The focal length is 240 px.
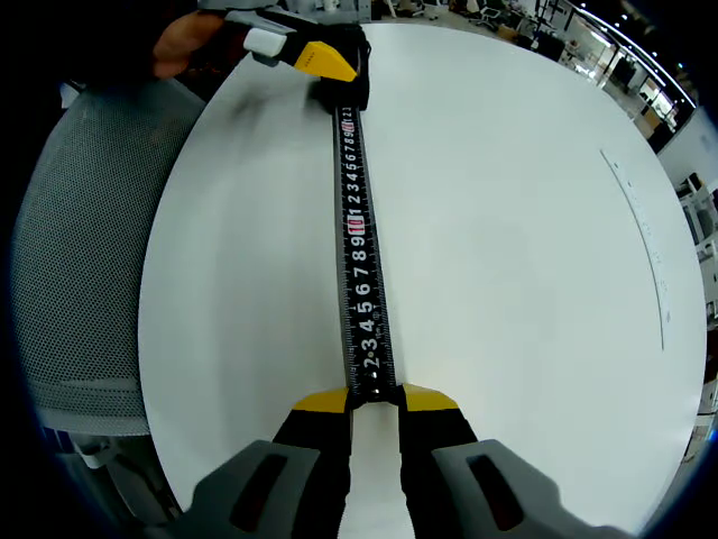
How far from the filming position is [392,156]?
0.170m

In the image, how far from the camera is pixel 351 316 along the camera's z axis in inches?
4.80

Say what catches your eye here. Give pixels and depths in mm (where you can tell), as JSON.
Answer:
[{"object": "case", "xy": [351, 92], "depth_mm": 170}, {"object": "grey mesh chair", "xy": [101, 226]}, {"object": "white power strip", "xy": [650, 243]}]

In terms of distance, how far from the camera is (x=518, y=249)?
14.6 cm

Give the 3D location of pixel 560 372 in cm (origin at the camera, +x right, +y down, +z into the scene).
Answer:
(14.0, 7.0, 12.0)

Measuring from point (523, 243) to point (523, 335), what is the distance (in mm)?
67

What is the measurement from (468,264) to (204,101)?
0.426 metres

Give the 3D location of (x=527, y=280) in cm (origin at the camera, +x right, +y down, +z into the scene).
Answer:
(11.2, 0.3, 14.0)

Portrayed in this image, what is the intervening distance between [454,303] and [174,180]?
0.298 meters

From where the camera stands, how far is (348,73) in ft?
0.443

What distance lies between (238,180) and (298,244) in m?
0.092

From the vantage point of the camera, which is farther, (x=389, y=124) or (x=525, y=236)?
(x=389, y=124)

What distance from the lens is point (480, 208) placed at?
156 mm

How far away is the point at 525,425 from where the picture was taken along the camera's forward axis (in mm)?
112

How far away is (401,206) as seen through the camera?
0.516ft

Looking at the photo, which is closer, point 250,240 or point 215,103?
point 250,240

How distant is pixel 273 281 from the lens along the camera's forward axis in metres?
0.146

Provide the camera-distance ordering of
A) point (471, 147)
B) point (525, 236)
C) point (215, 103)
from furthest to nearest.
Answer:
point (215, 103) > point (471, 147) > point (525, 236)
